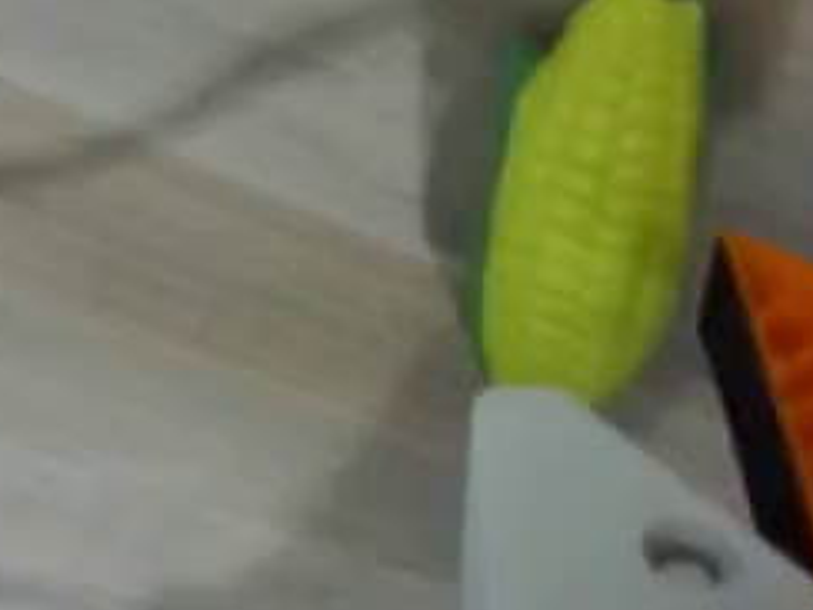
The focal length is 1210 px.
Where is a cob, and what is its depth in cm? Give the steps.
Position in the image: (594, 181)
Opposite edges: (497, 165), (697, 199)
Apparent span = sqrt((697 - 497)^2 + (199 - 165)^2) = 203 px
Actual span: about 3.2 cm
Depth = focal length * actual span / apparent span = 1210 * 3.2 / 203 = 19.1 cm
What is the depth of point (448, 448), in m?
0.253
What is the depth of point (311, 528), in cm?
26.8
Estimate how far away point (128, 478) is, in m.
0.259
